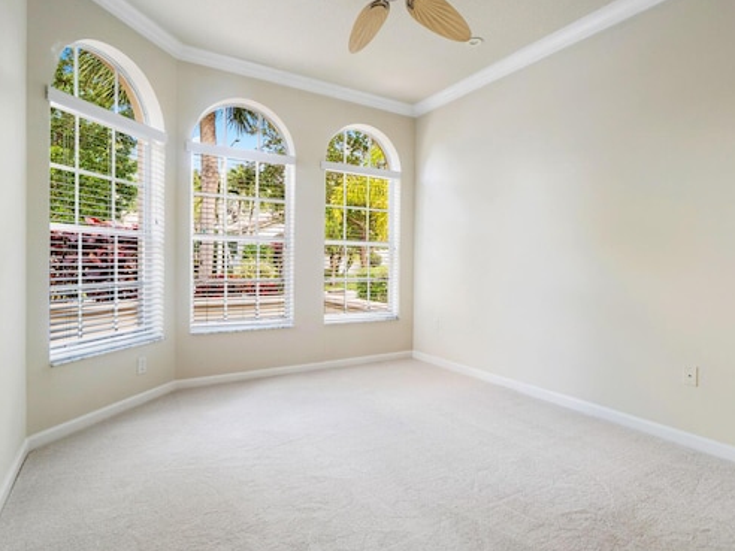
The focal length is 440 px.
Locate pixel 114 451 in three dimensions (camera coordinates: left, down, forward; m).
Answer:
(1.47, 1.02, 2.60)

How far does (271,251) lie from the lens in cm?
424

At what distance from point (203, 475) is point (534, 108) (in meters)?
3.57

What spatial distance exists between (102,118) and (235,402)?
2.25 m

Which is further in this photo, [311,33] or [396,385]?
[396,385]

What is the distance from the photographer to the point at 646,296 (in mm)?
2885

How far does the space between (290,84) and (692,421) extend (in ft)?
13.6

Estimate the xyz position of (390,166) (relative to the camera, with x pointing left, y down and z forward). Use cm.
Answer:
(-27, -126, 500)

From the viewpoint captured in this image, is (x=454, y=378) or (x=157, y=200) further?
(x=454, y=378)

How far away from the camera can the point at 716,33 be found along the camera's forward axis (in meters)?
2.50

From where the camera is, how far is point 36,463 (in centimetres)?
243

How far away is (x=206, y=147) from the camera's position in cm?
383

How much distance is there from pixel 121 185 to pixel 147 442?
1.82 metres

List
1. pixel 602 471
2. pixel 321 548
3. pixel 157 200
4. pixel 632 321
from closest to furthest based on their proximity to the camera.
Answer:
pixel 321 548 → pixel 602 471 → pixel 632 321 → pixel 157 200

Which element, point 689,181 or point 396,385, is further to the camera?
point 396,385

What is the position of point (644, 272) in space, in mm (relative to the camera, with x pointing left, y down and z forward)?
(-1848, -22, 2894)

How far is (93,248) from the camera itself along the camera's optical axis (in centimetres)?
302

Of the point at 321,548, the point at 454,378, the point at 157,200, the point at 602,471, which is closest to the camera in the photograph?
the point at 321,548

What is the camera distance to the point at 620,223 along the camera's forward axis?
9.95 ft

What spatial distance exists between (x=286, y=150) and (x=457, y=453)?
3142mm

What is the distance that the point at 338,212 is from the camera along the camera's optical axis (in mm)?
4654

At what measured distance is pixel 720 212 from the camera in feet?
8.27

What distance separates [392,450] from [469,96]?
3369mm
